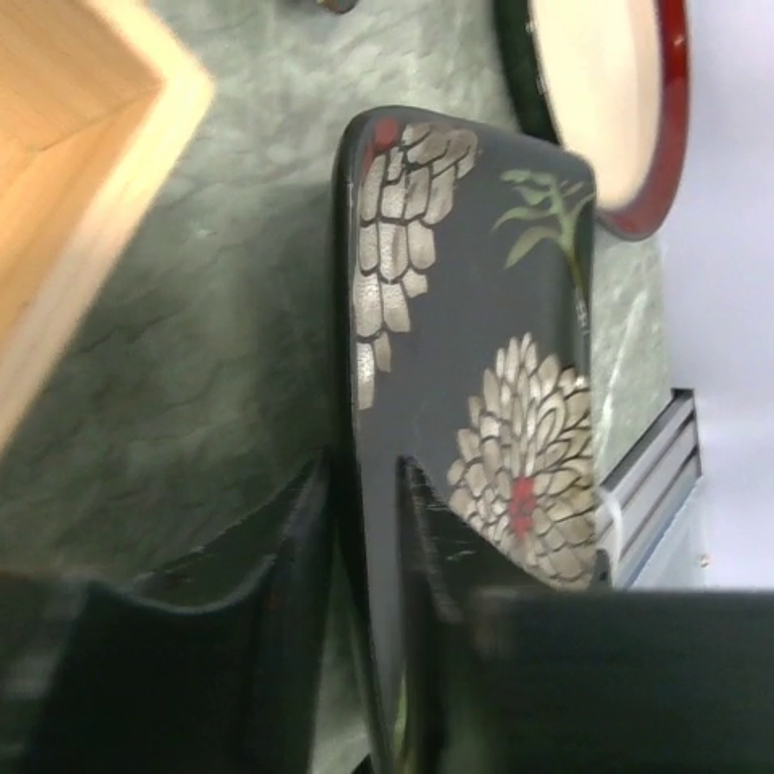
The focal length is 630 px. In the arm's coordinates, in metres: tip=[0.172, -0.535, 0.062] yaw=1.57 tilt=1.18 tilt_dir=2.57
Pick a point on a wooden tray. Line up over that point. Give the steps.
Wooden tray: pixel (37, 121)
Spot straight below the gripper: (363, 465)
Gap right in the image ~ -0.065 m
Gap up in the image ~ 0.065 m
Image right, in the arm's axes = (cos(yaw), sin(yaw)) = (cos(1.57), sin(1.57)) = (0.001, 1.000)
Image up, in the arm's axes = (-sin(yaw), cos(yaw)) = (-1.000, 0.001)
Move = gap right * image right + gap up * image up = -0.065 * (0.001, 1.000) + 0.065 * (-1.000, 0.001) = (-0.065, -0.065) m
Goal = tip + move = (0.172, -0.535) + (-0.065, -0.065) = (0.107, -0.600) m
Length of the move = sqrt((-0.065)**2 + (-0.065)**2) = 0.092 m
Lined up before the move (within 0.02 m)? 0.092 >= 0.02, so no
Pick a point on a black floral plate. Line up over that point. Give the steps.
Black floral plate: pixel (465, 218)
Spot straight below the gripper: (363, 465)
Gap right in the image ~ 0.041 m
Gap up in the image ~ 0.068 m
Image right, in the arm's axes = (cos(yaw), sin(yaw)) = (cos(1.57), sin(1.57)) = (0.001, 1.000)
Image up, in the arm's axes = (-sin(yaw), cos(yaw)) = (-1.000, 0.001)
Move = gap right * image right + gap up * image up = 0.041 * (0.001, 1.000) + 0.068 * (-1.000, 0.001) = (-0.068, 0.041) m
Goal = tip + move = (0.172, -0.535) + (-0.068, 0.041) = (0.104, -0.494) m
Length of the move = sqrt((-0.068)**2 + 0.041**2) = 0.079 m
Lined up before the move (within 0.02 m)? 0.079 >= 0.02, so no
